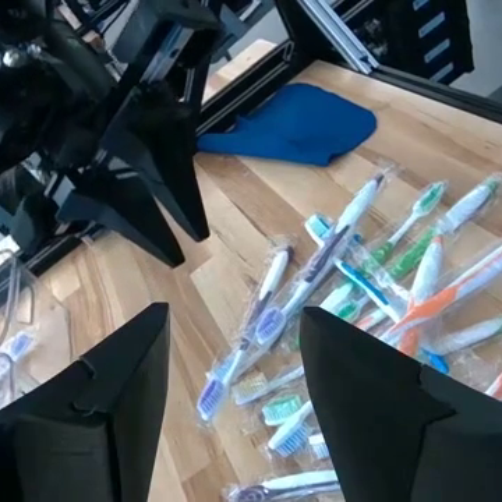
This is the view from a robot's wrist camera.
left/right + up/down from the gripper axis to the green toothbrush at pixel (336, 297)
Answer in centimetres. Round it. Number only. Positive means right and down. [10, 11]
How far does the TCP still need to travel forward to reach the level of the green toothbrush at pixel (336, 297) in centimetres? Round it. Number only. 25
